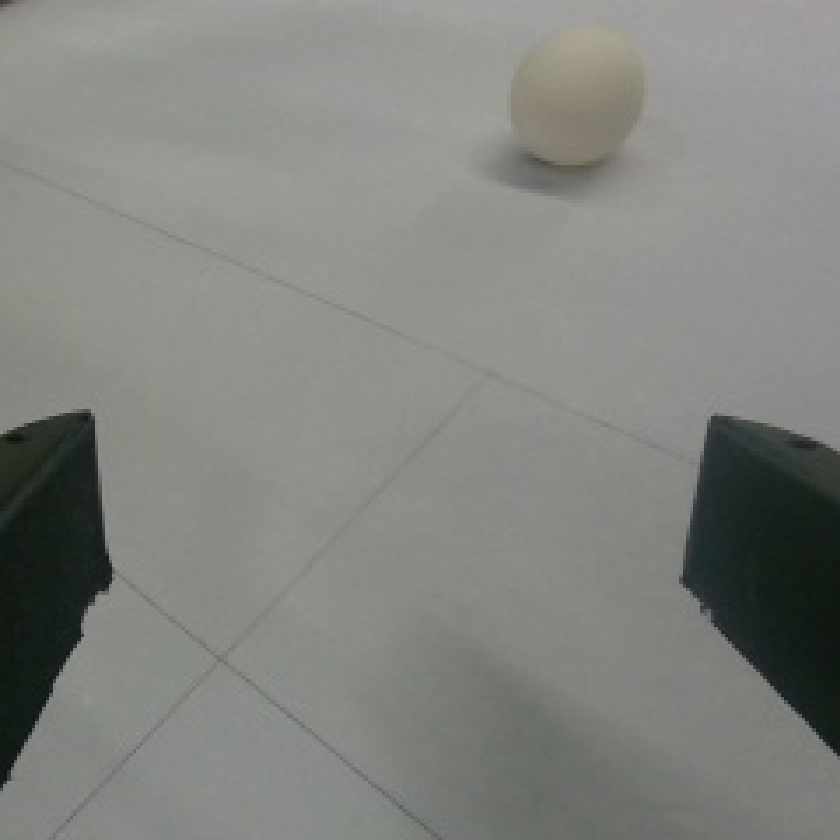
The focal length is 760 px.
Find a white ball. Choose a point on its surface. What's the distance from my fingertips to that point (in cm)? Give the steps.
Where the fingertips would meet: at (384, 463), depth ≈ 11.2 cm
White ball: at (579, 78), depth ≈ 21.7 cm
Ahead = object depth − fingertip depth = 21.7 − 11.2 = 10.5 cm
Right of the fingertips ≈ 6.4 cm
Down from the fingertips ≈ -10.4 cm
Total distance = √(ahead² + right² + down²) = √(10.5² + 6.4² + (-10.4)²) = 16.1 cm
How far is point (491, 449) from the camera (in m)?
0.17
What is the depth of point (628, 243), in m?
0.21
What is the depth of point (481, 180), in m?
0.24
